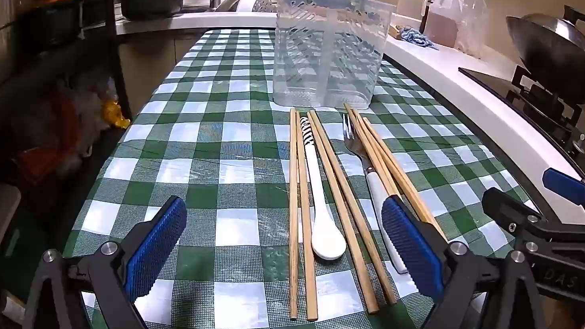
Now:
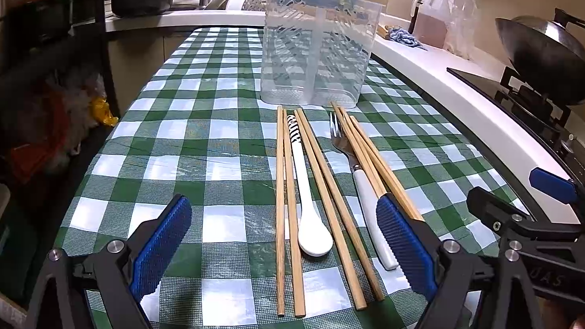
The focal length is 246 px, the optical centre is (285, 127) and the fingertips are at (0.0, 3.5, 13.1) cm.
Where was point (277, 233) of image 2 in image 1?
[291, 237]
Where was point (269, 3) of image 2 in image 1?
[279, 4]
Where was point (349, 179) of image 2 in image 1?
[363, 181]
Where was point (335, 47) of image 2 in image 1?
[346, 48]
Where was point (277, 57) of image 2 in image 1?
[289, 58]
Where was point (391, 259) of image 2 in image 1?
[401, 262]
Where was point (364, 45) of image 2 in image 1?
[376, 46]
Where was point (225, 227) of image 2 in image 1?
[238, 230]
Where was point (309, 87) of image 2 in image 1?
[321, 89]
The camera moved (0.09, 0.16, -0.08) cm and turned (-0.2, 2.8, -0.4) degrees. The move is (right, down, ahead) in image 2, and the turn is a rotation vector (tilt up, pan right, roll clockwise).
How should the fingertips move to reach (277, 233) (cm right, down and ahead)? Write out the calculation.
Match in image 1: (291, 237)
Lens distortion: small
With the camera's turn undone = (291, 237) rotated by (0.2, -2.8, 0.4) degrees = (278, 236)
Disparity in y = 236 − 233 = 3 px, too small to triangulate
Depth ≈ 16.0 cm
Right of the camera ≈ -0.6 cm
Down from the camera ≈ 7.4 cm
From the fingertips = (right, down, depth) − fingertips = (-0.6, 7.4, 16.0) − (0.0, 3.5, 13.1) = (-0.6, 3.9, 2.9) cm
Between the fingers? no
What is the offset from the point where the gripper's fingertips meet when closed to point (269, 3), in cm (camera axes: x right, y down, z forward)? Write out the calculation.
Match in image 1: (279, 4)
Lens distortion: too large to triangulate
Depth ≈ 25.9 cm
Right of the camera ≈ -1.9 cm
Down from the camera ≈ -14.4 cm
From the fingertips = (right, down, depth) − fingertips = (-1.9, -14.4, 25.9) − (0.0, 3.5, 13.1) = (-1.9, -17.9, 12.8) cm
Between the fingers? no
